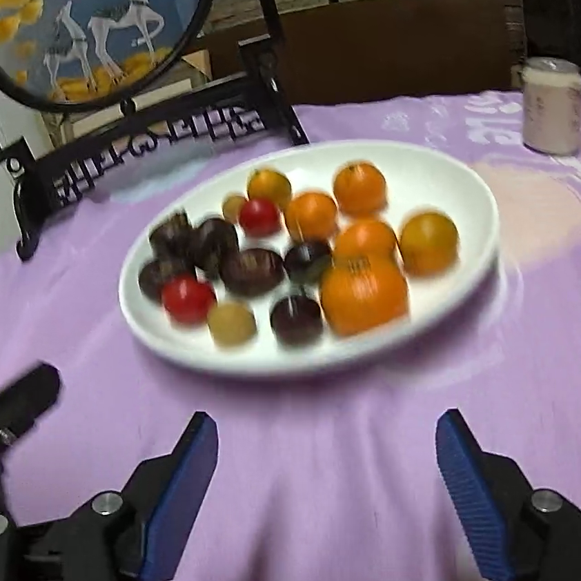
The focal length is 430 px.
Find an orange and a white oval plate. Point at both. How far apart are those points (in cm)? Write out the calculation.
Orange: pixel (360, 185), depth ≈ 29.6 cm
White oval plate: pixel (425, 179), depth ≈ 31.3 cm
Offset in the image plane ≈ 5.3 cm
Depth offset = 31.3 − 29.6 = 1.7 cm
Total distance = √(offset in the image plane² + depth offset²) = √(5.3² + 1.7²) = 5.6 cm
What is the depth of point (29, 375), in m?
0.13
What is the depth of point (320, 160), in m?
0.36
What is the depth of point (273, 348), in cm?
22.9
